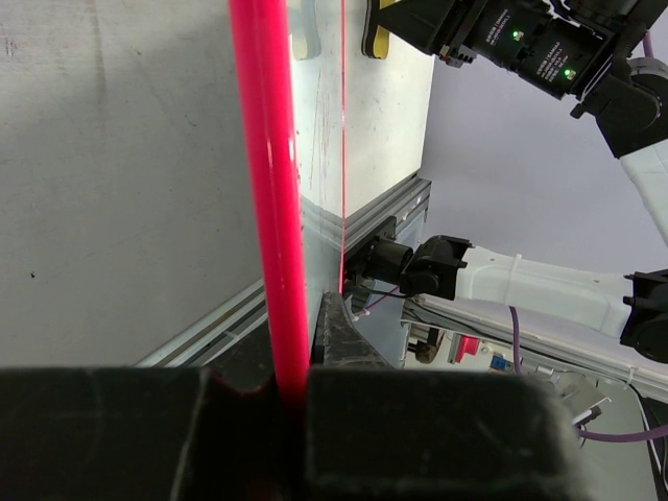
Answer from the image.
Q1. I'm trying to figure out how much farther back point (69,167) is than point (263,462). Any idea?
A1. 150 mm

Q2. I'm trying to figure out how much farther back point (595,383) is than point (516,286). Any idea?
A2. 308 mm

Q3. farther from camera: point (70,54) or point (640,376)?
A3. point (640,376)

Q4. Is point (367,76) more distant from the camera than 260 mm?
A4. yes

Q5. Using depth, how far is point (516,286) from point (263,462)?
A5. 518 mm

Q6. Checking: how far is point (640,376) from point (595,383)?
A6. 79 mm

